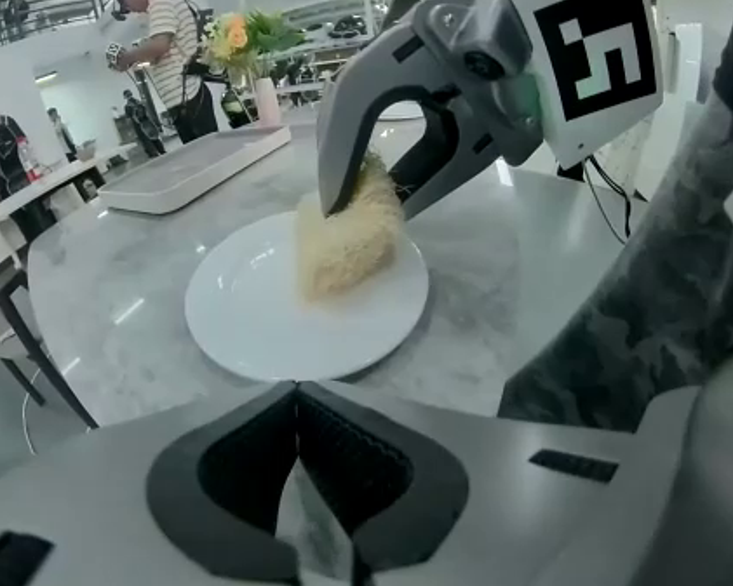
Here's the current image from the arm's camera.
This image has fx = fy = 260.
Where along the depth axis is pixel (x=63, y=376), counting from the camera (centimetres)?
Roughly 10.0 centimeters from the viewpoint.
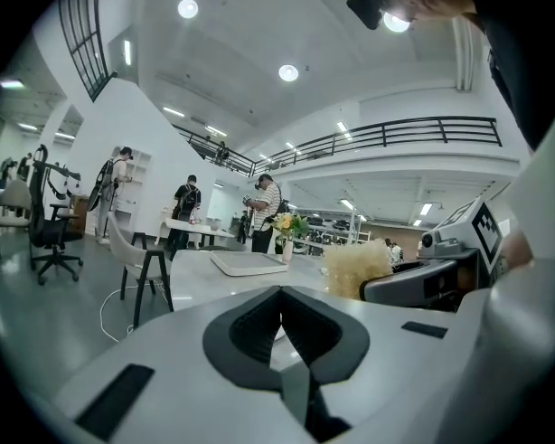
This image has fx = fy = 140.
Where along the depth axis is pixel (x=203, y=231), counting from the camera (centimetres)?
Roughly 134.4 centimeters from the viewpoint.
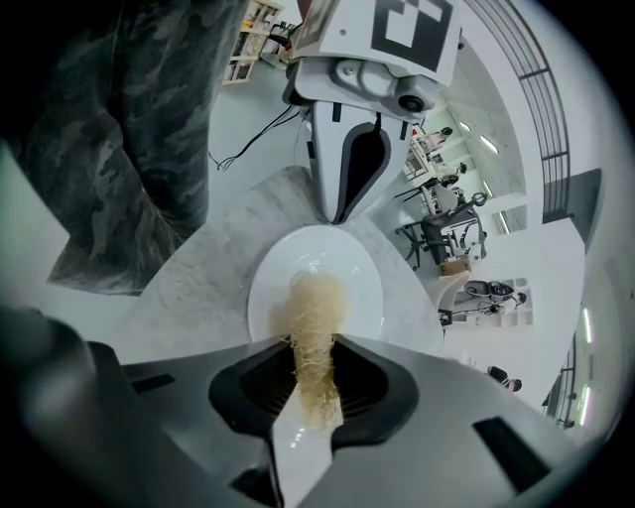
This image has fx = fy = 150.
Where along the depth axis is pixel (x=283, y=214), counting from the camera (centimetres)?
Roughly 13.7 centimeters from the viewpoint.
